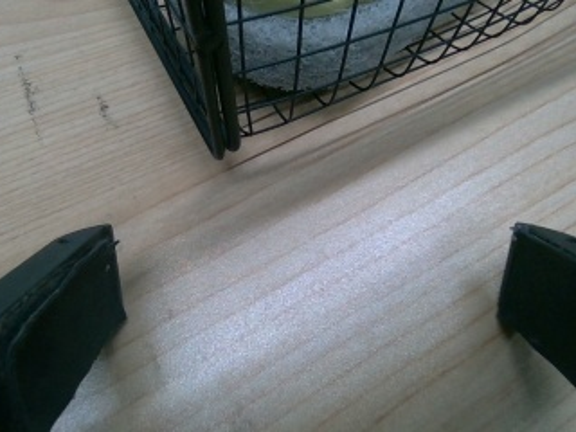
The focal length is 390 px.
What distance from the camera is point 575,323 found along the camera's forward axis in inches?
2.82

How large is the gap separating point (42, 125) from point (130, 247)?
0.054 m

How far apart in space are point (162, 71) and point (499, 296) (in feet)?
0.398

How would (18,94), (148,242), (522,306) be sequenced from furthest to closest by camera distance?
1. (18,94)
2. (148,242)
3. (522,306)

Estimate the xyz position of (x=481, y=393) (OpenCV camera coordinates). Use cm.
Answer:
(4.4, 4.0, 9.0)

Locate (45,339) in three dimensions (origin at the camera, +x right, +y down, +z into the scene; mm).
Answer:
(-37, 19, 58)

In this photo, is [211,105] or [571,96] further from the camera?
[571,96]

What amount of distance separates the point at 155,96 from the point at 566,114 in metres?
0.132

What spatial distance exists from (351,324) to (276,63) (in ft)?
0.225

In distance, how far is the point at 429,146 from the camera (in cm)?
12.1

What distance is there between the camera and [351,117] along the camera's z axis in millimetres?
124

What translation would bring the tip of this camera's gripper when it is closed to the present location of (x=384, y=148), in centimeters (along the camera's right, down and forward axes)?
(2.5, -2.8, 0.6)

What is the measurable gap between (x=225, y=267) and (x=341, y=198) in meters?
0.037

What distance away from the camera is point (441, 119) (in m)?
0.125

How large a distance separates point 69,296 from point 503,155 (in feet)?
0.393

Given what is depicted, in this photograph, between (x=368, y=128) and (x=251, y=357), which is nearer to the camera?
(x=251, y=357)

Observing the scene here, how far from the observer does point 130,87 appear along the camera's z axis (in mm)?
127

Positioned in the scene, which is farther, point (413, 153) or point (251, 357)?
point (413, 153)

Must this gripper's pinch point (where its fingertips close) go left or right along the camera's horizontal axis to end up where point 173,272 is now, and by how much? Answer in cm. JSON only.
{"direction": "left", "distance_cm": 3.3}

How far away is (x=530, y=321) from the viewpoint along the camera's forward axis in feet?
0.267

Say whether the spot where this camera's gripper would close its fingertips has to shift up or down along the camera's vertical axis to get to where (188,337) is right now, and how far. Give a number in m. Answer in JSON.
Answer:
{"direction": "down", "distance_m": 0.022}

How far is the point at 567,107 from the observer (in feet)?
0.424

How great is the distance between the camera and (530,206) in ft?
0.369

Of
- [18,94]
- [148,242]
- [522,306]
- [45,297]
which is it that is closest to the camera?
[45,297]

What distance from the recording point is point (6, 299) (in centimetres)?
5.3

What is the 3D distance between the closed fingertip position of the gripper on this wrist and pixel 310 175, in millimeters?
19

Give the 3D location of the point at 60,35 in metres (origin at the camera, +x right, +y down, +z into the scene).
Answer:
(-0.083, -0.066, 0.137)
